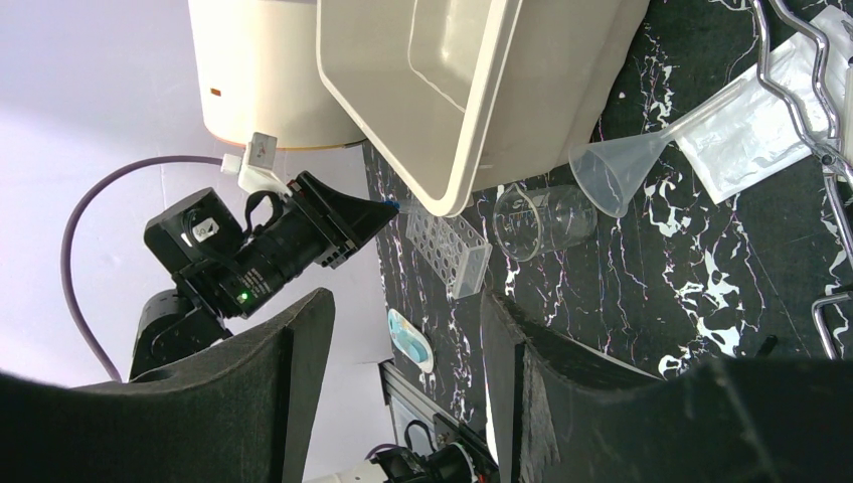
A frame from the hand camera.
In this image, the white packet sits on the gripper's right.
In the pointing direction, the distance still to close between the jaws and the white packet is 12.5 centimetres.
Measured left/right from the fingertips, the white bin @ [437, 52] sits 2.4 centimetres to the right.
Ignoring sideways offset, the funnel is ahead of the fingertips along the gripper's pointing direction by 15.0 centimetres.
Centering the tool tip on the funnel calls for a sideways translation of 13.6 centimetres to the right.
